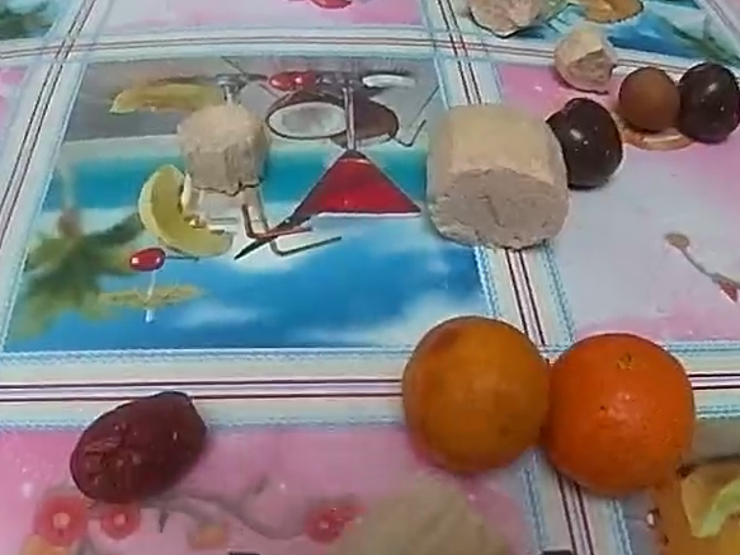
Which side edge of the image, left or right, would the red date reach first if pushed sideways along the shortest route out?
Left.

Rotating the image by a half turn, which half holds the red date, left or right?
Right.

